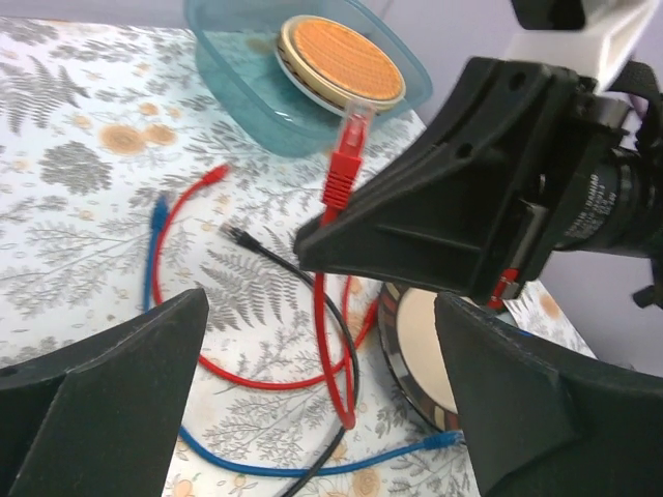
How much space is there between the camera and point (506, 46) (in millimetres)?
632

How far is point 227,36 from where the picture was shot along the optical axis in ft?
1.918

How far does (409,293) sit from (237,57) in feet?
1.325

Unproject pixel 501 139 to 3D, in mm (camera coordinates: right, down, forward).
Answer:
(73, -46, 165)

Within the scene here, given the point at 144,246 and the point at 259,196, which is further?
the point at 259,196

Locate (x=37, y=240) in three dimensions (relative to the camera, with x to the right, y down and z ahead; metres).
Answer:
(-0.236, -0.010, 0.332)

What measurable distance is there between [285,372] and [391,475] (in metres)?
0.136

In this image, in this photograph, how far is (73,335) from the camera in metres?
0.310

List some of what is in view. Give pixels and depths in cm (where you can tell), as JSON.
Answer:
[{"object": "red cable", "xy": [321, 310]}, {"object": "plug", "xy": [346, 161], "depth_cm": 16.1}]

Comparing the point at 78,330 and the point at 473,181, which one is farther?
the point at 78,330

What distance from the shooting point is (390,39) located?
662mm

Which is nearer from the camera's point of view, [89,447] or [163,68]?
[89,447]

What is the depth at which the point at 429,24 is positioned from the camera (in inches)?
28.19

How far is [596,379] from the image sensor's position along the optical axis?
0.071m

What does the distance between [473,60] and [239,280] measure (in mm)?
288

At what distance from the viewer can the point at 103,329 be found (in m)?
0.322

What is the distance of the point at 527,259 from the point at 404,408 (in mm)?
287

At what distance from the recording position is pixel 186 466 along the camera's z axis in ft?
0.989
